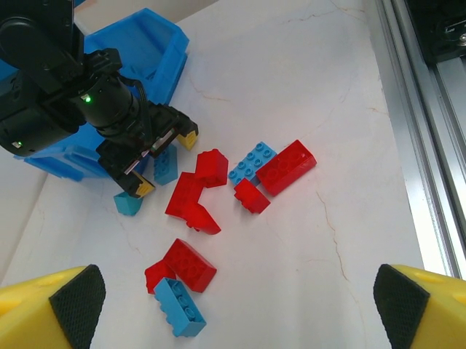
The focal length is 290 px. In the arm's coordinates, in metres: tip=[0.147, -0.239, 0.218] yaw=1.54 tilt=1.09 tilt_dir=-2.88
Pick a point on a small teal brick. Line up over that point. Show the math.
Small teal brick: pixel (165, 163)
Where the gripper would land: (356, 324)
Error right in the picture ≈ -0.228 m
Error up in the picture ≈ 0.231 m
Picture right, in the arm's axes = (cos(yaw), sin(yaw)) = (cos(1.54), sin(1.54)) = (0.031, 1.000)
Picture up, in the arm's axes = (-sin(yaw), cos(yaw)) = (-1.000, 0.031)
Move = error right · picture right + error up · picture up = -0.228 · (0.031, 1.000) + 0.231 · (-1.000, 0.031) = (-0.238, -0.221) m
Target = tip + move = (0.147, -0.239) + (-0.238, -0.221) = (-0.091, -0.460) m
Length of the move = √((-0.238)² + (-0.221)²) = 0.325 m
Lined up already (within 0.02 m)? 0.325 ≥ 0.02, so no
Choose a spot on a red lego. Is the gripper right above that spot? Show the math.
Red lego: pixel (295, 160)
Where the gripper would land: (356, 324)
Error right in the picture ≈ -0.025 m
Error up in the picture ≈ 0.165 m
Picture right, in the arm's axes = (cos(yaw), sin(yaw)) = (cos(1.54), sin(1.54)) = (0.031, 1.000)
Picture up, in the arm's axes = (-sin(yaw), cos(yaw)) = (-1.000, 0.031)
Move = error right · picture right + error up · picture up = -0.025 · (0.031, 1.000) + 0.165 · (-1.000, 0.031) = (-0.166, -0.020) m
Target = tip + move = (0.147, -0.239) + (-0.166, -0.020) = (-0.019, -0.259) m
Length of the move = √((-0.166)² + (-0.020)²) = 0.167 m
Lined up (within 0.02 m)? 0.167 ≥ 0.02, so no
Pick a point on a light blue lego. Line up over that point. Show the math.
Light blue lego: pixel (186, 321)
Where the gripper would land: (356, 324)
Error right in the picture ≈ -0.157 m
Error up in the picture ≈ 0.007 m
Picture right, in the arm's axes = (cos(yaw), sin(yaw)) = (cos(1.54), sin(1.54)) = (0.031, 1.000)
Picture up, in the arm's axes = (-sin(yaw), cos(yaw)) = (-1.000, 0.031)
Move = error right · picture right + error up · picture up = -0.157 · (0.031, 1.000) + 0.007 · (-1.000, 0.031) = (-0.012, -0.157) m
Target = tip + move = (0.147, -0.239) + (-0.012, -0.157) = (0.135, -0.396) m
Length of the move = √((-0.012)² + (-0.157)²) = 0.157 m
Lined up already (within 0.02 m)? 0.157 ≥ 0.02, so no
